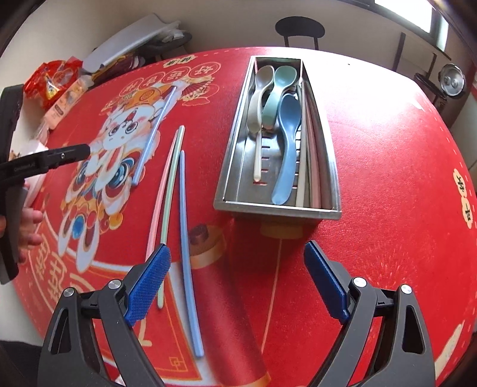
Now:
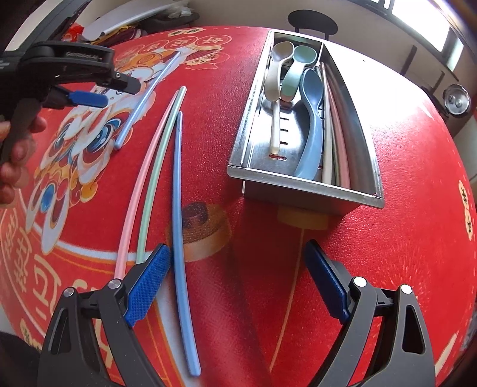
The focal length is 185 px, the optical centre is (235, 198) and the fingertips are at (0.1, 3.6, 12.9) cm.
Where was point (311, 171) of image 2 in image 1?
[285, 193]
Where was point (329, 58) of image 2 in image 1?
[306, 77]
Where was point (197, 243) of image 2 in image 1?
[201, 255]
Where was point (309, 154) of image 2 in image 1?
[281, 181]
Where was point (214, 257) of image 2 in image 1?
[214, 264]
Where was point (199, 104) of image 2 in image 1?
[196, 141]
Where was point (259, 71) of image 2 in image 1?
[240, 106]
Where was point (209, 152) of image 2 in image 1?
[207, 184]
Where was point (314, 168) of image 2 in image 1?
[287, 190]
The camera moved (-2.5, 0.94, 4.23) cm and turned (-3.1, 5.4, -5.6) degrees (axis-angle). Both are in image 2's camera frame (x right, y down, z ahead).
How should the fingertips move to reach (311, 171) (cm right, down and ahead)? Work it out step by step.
In image 1: (285, 193)
Lens distortion: too large to triangulate
Depth by eye ≈ 12.6 cm
Right of the camera ≈ 5.6 cm
Down from the camera ≈ -1.9 cm
From the fingertips = (right, down, depth) − fingertips = (5.6, -1.9, 12.6) − (0.1, 3.6, 12.9) = (5.5, -5.5, -0.3) cm
Would closing now pinch that exact spot? no
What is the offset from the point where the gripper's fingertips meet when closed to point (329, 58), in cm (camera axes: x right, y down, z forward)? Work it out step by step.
In image 1: (306, 77)
Lens distortion: too large to triangulate
Depth by eye ≈ 17.3 cm
Right of the camera ≈ 12.9 cm
Down from the camera ≈ -19.1 cm
From the fingertips = (right, down, depth) − fingertips = (12.9, -19.1, 17.3) − (0.1, 3.6, 12.9) = (12.8, -22.7, 4.4) cm
Would closing now pinch that exact spot? no
